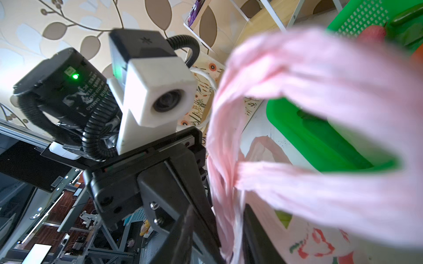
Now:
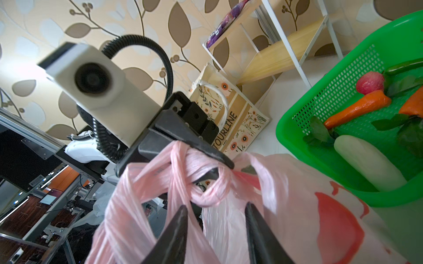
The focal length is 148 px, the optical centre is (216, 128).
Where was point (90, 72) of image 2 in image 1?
moved
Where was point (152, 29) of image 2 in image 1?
[130, 15]
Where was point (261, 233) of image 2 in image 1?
on the gripper
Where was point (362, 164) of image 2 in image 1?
[354, 137]
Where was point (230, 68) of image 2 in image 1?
[221, 44]
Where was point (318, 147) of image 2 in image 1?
[313, 121]
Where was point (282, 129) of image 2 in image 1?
[272, 109]
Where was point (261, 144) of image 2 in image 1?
[259, 122]
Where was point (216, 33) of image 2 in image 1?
[194, 8]
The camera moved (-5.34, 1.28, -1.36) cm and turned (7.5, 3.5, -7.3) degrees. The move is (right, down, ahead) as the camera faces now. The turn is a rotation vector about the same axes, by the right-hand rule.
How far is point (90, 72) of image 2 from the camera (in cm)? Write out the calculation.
In image 1: it moved, so can't triangulate
Estimated depth: about 9.9 cm
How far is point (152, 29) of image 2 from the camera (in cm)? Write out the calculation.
In image 1: (130, 15)
Lens distortion: small, but non-square pixels can throw off triangulation
Estimated depth: about 61.2 cm
